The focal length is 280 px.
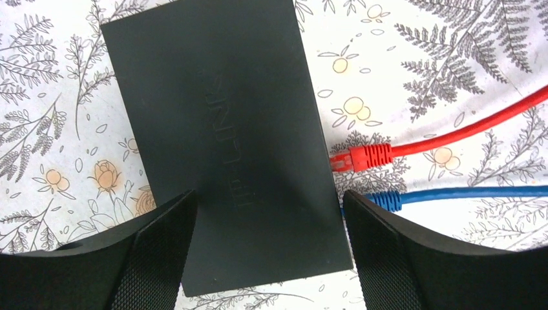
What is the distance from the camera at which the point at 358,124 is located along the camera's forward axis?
0.536ft

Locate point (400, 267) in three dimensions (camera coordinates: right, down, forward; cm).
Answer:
(3.8, 3.3, 8.4)

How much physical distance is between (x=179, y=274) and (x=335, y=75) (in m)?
0.131

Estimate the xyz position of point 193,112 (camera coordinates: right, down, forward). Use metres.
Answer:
(-0.043, -0.024, 0.145)

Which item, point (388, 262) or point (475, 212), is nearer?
point (388, 262)

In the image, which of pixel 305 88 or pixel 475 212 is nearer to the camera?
pixel 305 88

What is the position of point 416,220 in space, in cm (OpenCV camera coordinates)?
(8.6, 3.8, 16.9)

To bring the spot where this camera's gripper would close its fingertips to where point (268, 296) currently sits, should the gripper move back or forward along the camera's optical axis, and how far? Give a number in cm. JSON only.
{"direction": "forward", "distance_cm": 3.7}

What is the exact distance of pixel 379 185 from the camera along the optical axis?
0.168m

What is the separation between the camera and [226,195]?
15.0cm

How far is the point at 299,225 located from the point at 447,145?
98 mm

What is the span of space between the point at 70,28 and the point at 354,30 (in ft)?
0.566

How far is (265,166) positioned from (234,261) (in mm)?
58

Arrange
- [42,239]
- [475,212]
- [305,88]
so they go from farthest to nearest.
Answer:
1. [42,239]
2. [475,212]
3. [305,88]

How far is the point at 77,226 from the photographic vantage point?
0.191m

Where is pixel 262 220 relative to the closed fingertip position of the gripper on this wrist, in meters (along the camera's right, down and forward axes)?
(-0.005, 0.015, 0.001)

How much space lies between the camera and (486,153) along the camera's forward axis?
0.522 feet

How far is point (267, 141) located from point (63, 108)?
5.52 inches

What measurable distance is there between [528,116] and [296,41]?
137 millimetres

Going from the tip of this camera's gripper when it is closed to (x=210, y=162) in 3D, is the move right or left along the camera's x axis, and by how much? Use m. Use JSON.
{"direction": "left", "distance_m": 0.032}

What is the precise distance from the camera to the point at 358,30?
0.155 m

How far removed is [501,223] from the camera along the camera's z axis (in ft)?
0.540

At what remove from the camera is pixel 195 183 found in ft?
0.495

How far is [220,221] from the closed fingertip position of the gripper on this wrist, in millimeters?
33

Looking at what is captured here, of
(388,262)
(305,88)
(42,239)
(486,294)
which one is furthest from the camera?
(42,239)

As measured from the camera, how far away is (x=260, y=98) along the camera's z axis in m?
0.141
